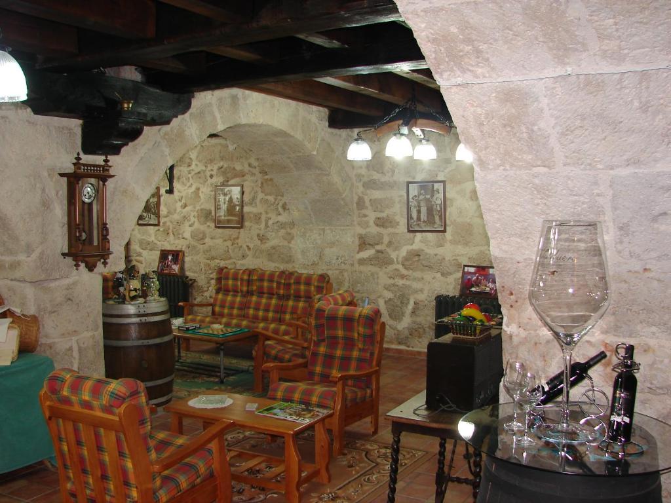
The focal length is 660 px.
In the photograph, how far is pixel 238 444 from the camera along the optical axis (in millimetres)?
4359

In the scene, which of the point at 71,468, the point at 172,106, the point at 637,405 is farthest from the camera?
the point at 172,106

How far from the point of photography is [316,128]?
668 centimetres

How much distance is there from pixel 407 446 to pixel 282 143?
3.32m

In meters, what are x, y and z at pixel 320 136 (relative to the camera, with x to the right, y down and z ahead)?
(-0.15, -1.18, 6.75)

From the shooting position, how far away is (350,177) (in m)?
7.32

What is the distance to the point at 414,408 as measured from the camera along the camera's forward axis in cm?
288

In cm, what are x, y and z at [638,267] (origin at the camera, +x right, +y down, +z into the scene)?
(72, 4, 155)

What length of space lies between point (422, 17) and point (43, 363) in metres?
3.41

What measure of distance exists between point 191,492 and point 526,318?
183 cm

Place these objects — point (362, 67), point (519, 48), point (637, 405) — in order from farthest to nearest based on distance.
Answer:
point (362, 67) > point (637, 405) > point (519, 48)

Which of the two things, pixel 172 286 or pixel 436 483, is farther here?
pixel 172 286

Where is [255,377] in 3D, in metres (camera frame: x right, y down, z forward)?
(-0.68, 1.07, 5.56)

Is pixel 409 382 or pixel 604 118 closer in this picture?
pixel 604 118

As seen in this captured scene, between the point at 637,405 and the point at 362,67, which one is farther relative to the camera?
the point at 362,67

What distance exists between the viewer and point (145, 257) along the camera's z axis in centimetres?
866

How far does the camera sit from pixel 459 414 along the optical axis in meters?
2.77

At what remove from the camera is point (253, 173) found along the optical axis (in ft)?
25.8

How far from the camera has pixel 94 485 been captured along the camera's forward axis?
2.71 m

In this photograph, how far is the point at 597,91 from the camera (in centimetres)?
138

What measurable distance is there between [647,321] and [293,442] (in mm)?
2214

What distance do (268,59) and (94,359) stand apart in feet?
7.77

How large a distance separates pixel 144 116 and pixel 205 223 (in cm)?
385
